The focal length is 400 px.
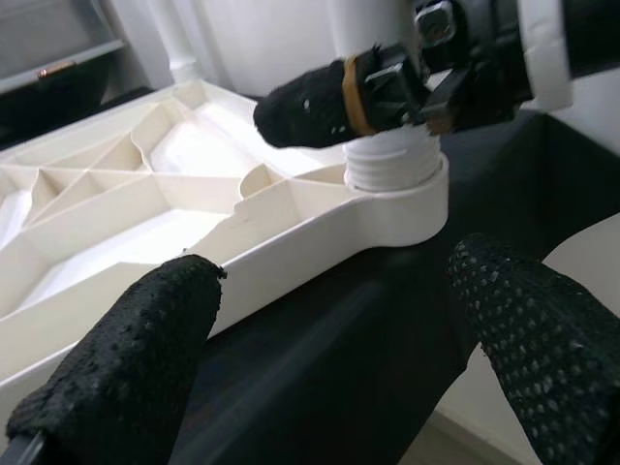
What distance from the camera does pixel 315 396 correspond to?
0.169m

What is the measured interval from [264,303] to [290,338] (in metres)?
0.026

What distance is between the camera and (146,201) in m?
0.304

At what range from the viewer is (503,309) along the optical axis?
0.077 meters

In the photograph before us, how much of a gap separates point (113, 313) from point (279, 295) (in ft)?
0.413

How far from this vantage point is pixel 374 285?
18.9 centimetres

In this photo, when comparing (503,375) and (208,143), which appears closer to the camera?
(503,375)

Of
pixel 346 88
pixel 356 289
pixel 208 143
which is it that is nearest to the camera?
pixel 346 88

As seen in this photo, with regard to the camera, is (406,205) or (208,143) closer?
(406,205)

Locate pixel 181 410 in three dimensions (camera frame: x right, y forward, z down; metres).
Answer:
(-0.025, 0.074, 0.033)

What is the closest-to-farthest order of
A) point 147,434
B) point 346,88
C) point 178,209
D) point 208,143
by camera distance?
point 147,434, point 346,88, point 178,209, point 208,143

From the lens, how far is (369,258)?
204 mm

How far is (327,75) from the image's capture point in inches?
5.86

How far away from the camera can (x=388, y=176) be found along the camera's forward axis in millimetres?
189

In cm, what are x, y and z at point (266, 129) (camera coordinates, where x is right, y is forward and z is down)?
(-2.1, 18.0, -4.6)

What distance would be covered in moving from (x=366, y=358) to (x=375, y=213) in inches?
2.72

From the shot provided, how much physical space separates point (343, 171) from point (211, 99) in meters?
0.358

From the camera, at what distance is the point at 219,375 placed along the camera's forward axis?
0.541 feet

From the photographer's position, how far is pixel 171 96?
0.523 meters

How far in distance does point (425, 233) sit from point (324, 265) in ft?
0.179

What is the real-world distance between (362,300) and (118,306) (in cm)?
12.7

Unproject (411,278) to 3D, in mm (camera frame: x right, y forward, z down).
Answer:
(48, 196, 23)
